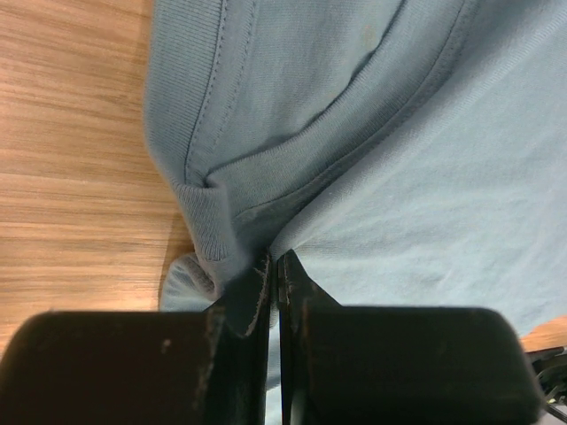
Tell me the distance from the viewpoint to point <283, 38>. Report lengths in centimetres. 10.2 centimetres
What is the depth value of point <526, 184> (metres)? 0.182 metres
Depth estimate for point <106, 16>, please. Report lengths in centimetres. 8.6 centimetres
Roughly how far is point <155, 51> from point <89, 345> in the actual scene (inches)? 3.3 inches
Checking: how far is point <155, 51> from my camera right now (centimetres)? 9.1 centimetres
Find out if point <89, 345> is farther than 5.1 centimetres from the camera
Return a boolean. False
